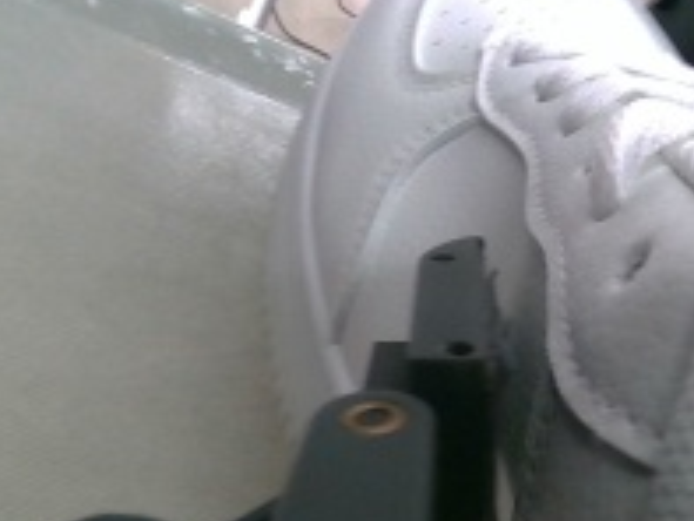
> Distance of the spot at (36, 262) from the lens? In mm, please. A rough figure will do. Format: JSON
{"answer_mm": 185}
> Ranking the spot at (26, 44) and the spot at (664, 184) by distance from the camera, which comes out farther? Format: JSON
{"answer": "spot at (26, 44)"}
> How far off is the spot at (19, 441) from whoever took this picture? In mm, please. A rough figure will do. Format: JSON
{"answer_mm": 155}
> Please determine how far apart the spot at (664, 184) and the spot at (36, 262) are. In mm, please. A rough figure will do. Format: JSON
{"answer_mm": 142}
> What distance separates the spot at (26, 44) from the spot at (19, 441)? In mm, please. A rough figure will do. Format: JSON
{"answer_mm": 123}
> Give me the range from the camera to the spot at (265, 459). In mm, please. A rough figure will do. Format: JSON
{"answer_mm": 167}
